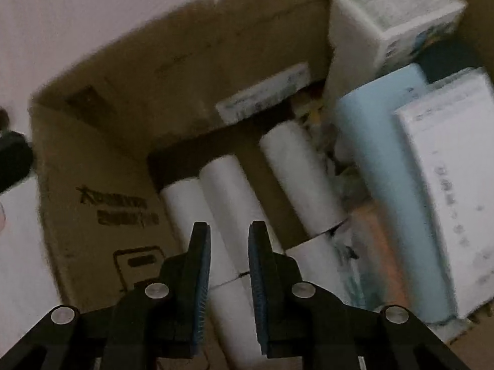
**Question:** I'm trying to tell which is farther from the camera, the brown cardboard box near x=145, y=95 or the white carton near x=385, y=18.
**Answer:** brown cardboard box

**Question:** How wide is the white tube near x=296, y=165, so I know how far to open the claw in inches? Leave out the unit.
**Answer:** 1.5

**Question:** between the white notepad near x=458, y=133 and the white tube near x=296, y=165 which is further from camera
**Answer:** white tube

